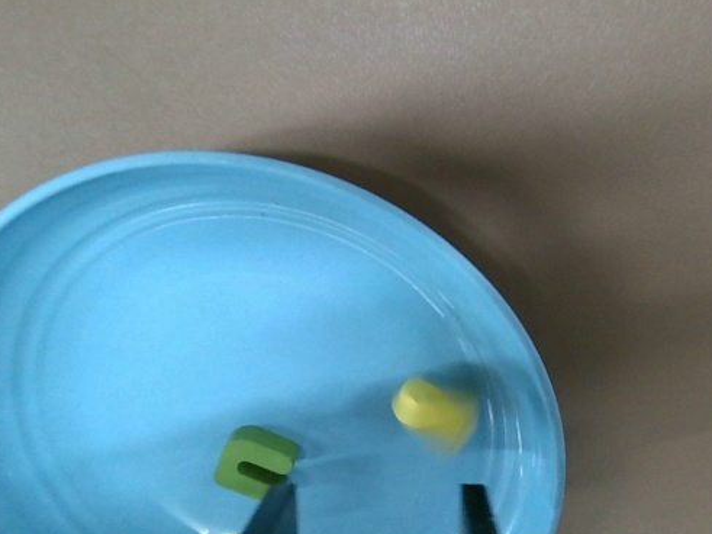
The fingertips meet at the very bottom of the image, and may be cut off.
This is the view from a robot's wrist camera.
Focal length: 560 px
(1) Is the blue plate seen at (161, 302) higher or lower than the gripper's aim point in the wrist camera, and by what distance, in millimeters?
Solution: up 61
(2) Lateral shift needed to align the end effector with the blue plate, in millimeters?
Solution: left 67
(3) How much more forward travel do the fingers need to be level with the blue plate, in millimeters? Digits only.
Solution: 15
